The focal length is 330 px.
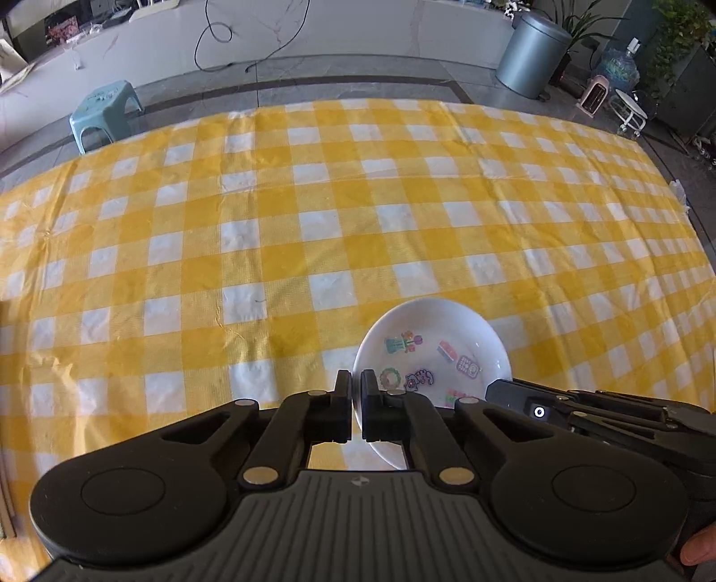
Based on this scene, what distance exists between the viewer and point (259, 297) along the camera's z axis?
0.222 meters

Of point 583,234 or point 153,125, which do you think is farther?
point 153,125

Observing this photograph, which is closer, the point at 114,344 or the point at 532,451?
the point at 532,451

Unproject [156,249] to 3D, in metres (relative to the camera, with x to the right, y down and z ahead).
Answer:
(-0.159, -0.039, 0.225)

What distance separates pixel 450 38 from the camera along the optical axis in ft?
3.525

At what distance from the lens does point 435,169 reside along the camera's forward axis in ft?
0.967

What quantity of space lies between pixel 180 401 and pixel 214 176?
18.9 cm

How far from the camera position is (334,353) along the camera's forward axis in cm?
21.4

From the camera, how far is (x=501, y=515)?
4.6cm

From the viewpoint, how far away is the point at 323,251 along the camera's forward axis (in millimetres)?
243

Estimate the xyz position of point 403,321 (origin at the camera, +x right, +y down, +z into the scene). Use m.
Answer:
(0.024, 0.012, 0.181)

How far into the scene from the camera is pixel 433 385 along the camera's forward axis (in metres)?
0.183

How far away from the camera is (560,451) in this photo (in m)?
0.061

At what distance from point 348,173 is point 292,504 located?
26.9 cm

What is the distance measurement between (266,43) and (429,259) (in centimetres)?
123.3

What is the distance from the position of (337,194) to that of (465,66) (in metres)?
1.460

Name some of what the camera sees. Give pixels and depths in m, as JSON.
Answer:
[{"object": "white bowl", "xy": [432, 354], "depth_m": 0.187}, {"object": "light blue stool", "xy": [105, 112], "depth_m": 0.650}, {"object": "yellow-and-white checked tablecloth", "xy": [269, 251], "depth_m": 0.237}, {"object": "grey bin", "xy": [533, 54], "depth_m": 0.990}]

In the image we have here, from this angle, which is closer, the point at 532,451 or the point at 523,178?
the point at 532,451
